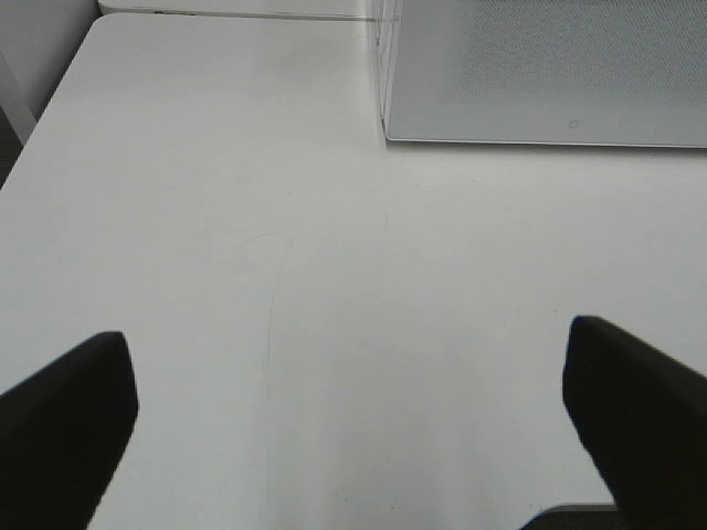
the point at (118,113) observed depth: 57.2 centimeters
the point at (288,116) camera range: 57.8 centimeters
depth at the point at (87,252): 45.1 centimeters
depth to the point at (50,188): 49.8 centimeters
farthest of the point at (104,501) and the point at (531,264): the point at (531,264)
